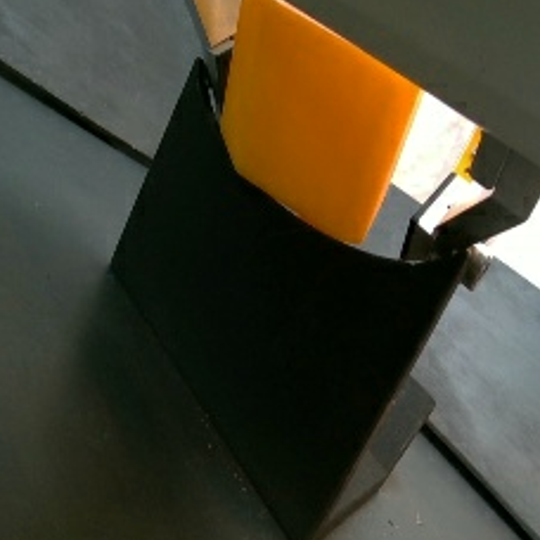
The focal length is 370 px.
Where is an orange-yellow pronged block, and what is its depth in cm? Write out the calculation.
Position in the image: (311, 119)
Edge pixels: (231, 71), (392, 172)
Apparent size = sqrt((392 - 231)**2 + (172 - 71)**2) = 190 px
Actual size ~ 5.5 cm
Distance = focal length * actual size / apparent size = 370 * 5.5 / 190 = 10.7 cm
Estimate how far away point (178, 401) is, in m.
0.120
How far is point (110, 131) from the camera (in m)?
0.342
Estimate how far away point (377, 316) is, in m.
0.100
